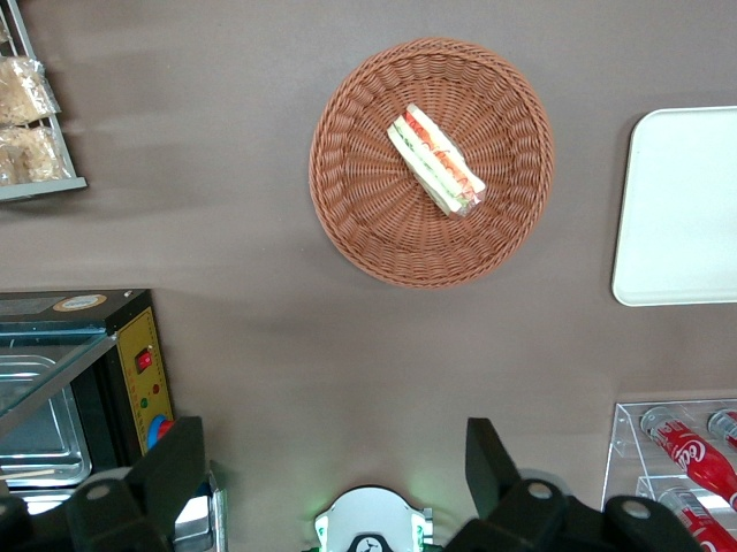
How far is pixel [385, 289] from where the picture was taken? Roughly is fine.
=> roughly 64 centimeters
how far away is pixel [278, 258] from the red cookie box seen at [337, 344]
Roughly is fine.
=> I don't see any red cookie box in this image.
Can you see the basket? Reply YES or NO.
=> YES
